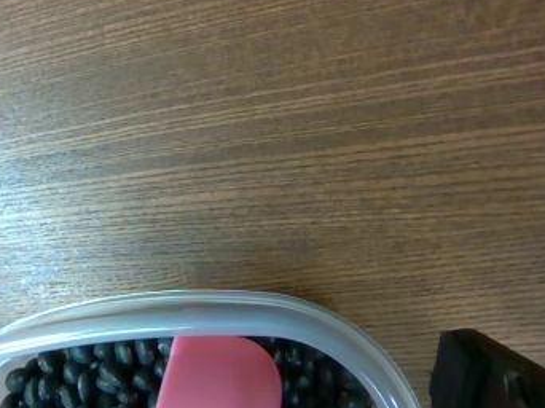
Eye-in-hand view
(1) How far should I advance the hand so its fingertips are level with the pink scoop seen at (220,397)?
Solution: Roughly 3.4 cm ahead of the tips.
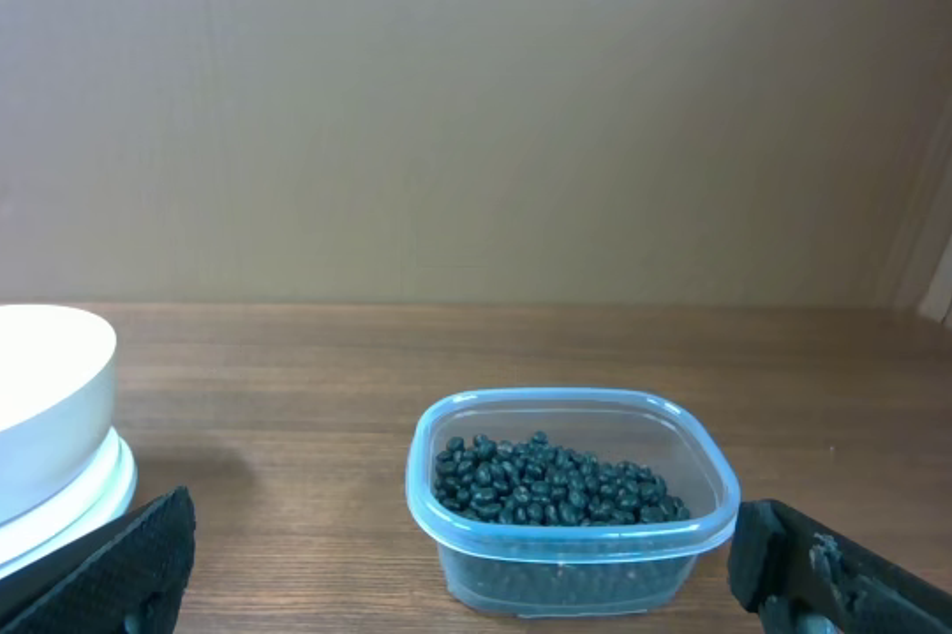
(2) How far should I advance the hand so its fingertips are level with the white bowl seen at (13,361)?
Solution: Roughly 24.4 cm ahead of the tips.
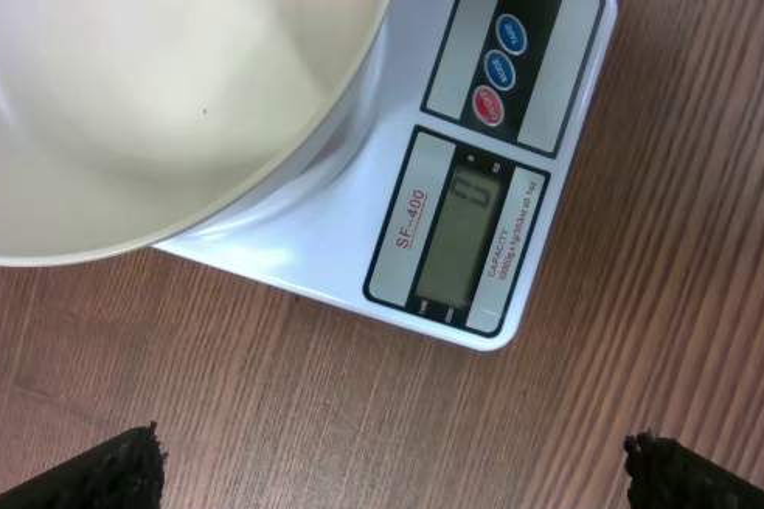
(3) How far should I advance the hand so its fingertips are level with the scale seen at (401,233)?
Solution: Roughly 10.7 cm ahead of the tips.
